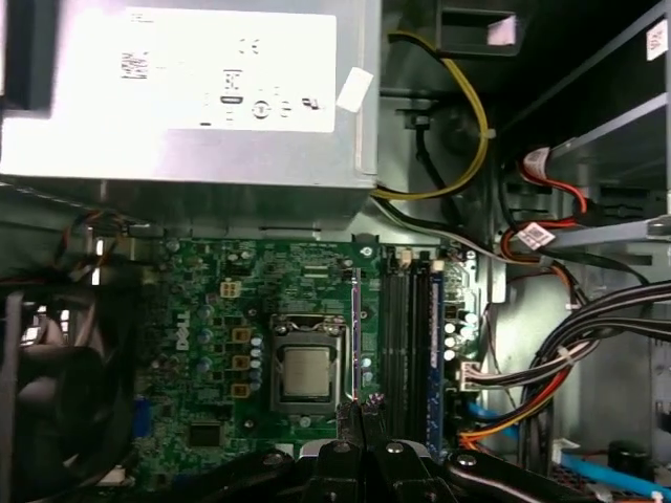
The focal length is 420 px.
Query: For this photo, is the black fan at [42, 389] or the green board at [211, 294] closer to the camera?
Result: The black fan.
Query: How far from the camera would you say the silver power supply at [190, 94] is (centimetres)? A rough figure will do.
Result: Approx. 14 centimetres.
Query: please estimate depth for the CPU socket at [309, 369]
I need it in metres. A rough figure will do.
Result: Approx. 0.28 metres.
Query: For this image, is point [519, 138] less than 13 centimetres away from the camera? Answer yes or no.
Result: No.
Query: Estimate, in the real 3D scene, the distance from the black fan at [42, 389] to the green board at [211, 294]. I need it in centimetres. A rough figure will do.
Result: Approx. 13 centimetres.
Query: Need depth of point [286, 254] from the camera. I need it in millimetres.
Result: Approx. 284 millimetres.
